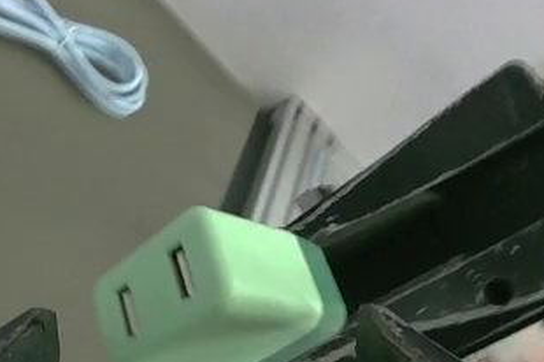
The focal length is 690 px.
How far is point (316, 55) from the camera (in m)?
0.754
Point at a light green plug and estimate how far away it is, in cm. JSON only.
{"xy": [223, 296], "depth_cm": 13.8}
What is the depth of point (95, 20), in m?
0.629
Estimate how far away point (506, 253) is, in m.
0.193
